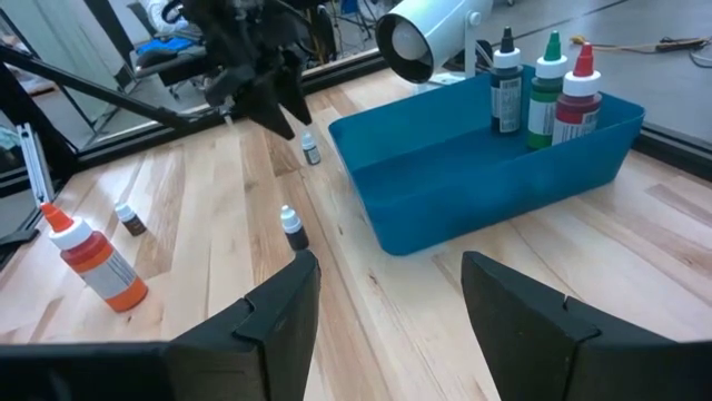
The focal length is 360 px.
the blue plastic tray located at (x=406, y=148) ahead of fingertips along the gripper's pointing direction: 35.8 cm
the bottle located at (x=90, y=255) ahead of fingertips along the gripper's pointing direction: 17.5 cm
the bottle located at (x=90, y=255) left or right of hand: Left
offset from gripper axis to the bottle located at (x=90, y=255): 24.1 cm to the left; 9.5 cm down
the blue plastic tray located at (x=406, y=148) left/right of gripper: Right
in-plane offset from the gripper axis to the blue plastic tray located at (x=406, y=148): 5.1 cm to the right; 4.2 cm down
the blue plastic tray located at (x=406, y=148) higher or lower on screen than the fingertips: Higher
